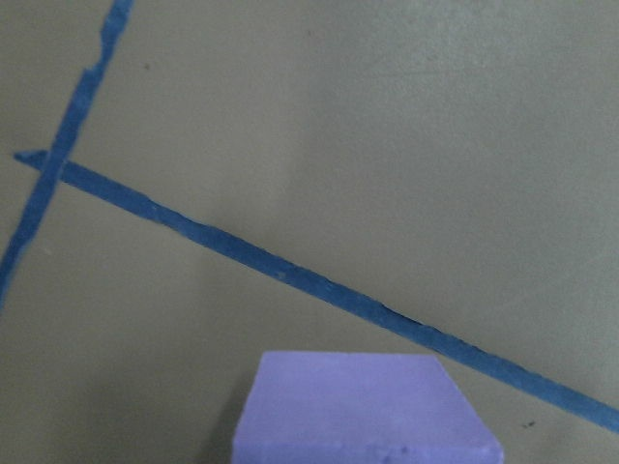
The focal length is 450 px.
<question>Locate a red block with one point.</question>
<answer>Red block not found.</answer>
